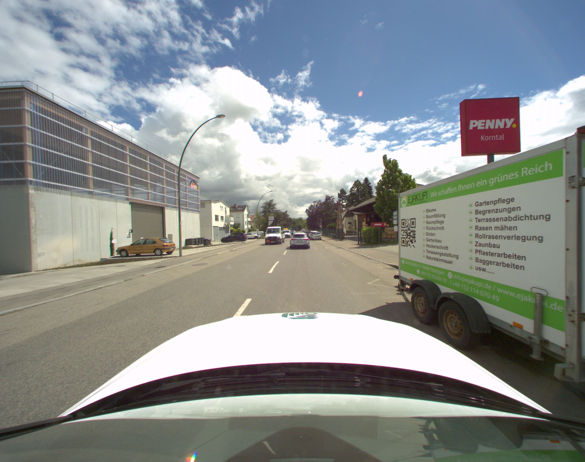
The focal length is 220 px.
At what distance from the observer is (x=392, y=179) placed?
21963 millimetres

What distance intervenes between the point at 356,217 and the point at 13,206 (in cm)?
4851

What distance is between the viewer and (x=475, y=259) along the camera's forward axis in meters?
2.75

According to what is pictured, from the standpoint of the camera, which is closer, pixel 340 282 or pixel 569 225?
pixel 569 225

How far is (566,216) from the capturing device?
181cm

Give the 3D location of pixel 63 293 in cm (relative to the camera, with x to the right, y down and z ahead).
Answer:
(-692, 186, 649)

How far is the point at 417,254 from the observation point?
405 cm

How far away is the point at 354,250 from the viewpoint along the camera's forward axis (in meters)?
17.4

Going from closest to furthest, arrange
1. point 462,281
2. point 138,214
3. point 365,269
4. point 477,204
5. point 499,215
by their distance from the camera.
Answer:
point 499,215 < point 477,204 < point 462,281 < point 365,269 < point 138,214

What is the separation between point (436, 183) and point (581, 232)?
1797 mm

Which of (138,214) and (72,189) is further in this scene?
(138,214)

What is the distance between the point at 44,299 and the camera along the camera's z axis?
5.80 metres

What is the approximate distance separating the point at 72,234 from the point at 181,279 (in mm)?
17640

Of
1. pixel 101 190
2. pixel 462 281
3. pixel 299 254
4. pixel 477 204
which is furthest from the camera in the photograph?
pixel 101 190

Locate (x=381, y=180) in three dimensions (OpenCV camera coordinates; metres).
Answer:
(8.09, -4.64, 20.87)

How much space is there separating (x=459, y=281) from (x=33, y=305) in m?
9.06

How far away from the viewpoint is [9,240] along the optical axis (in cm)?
1526

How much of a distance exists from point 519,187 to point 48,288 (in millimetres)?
11629

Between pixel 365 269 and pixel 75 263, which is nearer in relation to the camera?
pixel 365 269

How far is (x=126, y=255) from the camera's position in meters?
16.4

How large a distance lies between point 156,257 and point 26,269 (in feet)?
28.7

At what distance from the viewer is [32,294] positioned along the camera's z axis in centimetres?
636

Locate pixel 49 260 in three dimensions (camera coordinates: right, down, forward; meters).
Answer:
(-18.29, 2.26, 16.24)
